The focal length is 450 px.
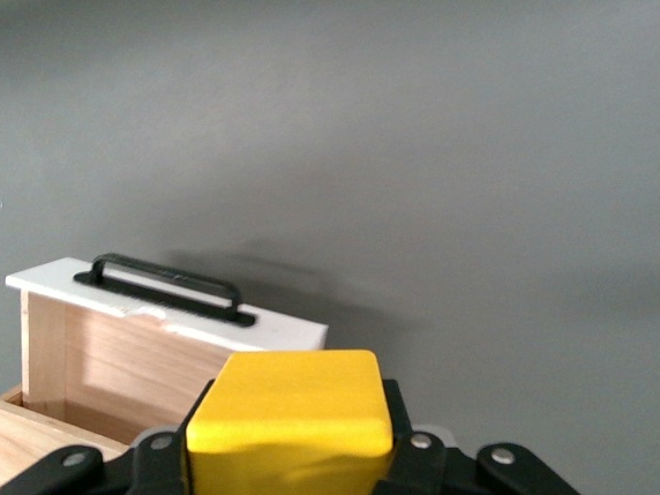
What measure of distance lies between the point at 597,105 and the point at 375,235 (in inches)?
10.22

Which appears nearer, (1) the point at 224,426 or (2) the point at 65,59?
(1) the point at 224,426

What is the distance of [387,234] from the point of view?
1.714 ft

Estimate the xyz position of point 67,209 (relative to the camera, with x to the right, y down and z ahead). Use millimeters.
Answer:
(-361, -52, 604)

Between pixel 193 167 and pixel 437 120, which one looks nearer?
pixel 437 120

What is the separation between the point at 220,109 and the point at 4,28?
0.307 metres

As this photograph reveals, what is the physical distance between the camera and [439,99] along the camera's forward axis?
1.551 ft

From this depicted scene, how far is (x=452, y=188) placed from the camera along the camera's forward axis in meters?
0.494

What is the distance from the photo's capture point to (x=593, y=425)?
1.741 ft

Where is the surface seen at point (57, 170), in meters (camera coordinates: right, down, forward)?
(-0.367, -0.104, 0.591)

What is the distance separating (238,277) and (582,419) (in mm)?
453

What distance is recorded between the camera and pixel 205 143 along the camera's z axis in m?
0.537

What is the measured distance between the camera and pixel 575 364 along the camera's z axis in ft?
1.691

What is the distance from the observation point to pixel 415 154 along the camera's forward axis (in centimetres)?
49.2

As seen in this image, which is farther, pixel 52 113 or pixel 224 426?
pixel 52 113

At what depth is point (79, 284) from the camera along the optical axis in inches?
17.41

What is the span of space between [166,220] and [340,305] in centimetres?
24.9

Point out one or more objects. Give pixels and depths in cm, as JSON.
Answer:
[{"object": "drawer", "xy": [124, 349], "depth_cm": 49.5}, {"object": "block", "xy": [292, 405], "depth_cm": 11.2}]
